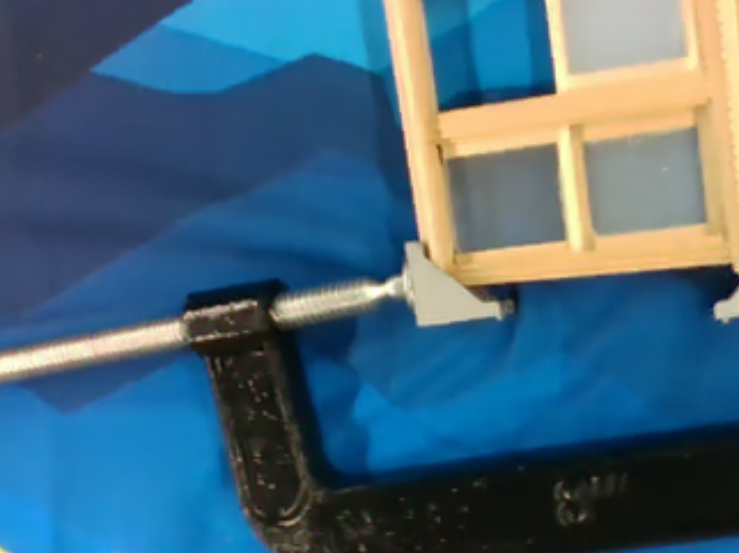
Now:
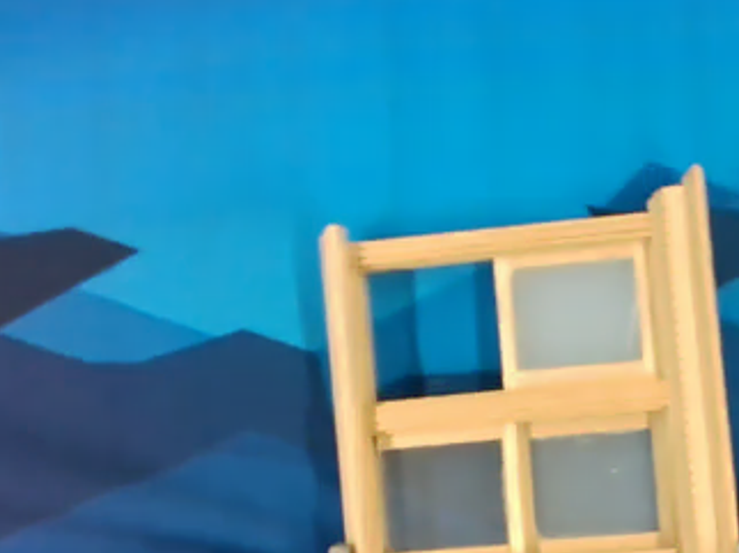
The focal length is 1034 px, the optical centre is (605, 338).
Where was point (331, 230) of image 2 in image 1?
out of view
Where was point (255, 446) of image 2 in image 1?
[332, 163]
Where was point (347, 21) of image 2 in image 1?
out of view
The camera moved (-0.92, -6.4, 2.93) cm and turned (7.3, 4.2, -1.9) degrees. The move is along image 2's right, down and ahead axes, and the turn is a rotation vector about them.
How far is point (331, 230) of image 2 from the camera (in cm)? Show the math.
In image 1: out of view, so can't triangulate
Estimated depth ≈ 38.7 cm
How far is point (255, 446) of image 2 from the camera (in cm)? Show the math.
In image 1: (332, 163)
Lens distortion: small
Corrected for the turn = (332, 163) rotated by (-7.3, -4.2, 1.9) degrees = (257, 284)
Disparity in y = 284 - 446 = -162 px
Pixels from centre = 284 - 338 = -54 px
Depth = (focal length · move down - pixels from centre · move ahead) / disparity = (1034 · (-6.4) - (-54) · 2.93) / (-162) = (-6617.6 - (-158.22)) / (-162) = -6459.38 / (-162) = 39.9 cm
